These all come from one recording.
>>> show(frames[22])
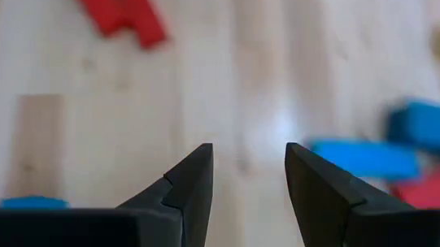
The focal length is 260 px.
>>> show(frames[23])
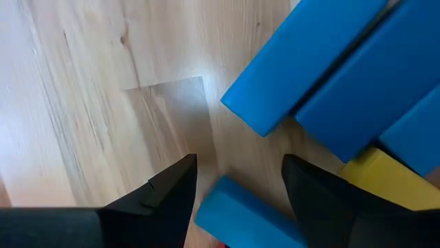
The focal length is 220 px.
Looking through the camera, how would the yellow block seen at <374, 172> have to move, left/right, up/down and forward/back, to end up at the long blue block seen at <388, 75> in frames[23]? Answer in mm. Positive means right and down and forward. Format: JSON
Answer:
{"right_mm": 0, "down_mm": -34, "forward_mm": -7}
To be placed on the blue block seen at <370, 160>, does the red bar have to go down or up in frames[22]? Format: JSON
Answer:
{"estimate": "down"}
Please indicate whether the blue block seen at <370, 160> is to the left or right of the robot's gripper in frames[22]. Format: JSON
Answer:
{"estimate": "right"}
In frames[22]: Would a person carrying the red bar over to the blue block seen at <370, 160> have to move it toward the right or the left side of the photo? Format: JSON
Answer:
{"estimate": "right"}
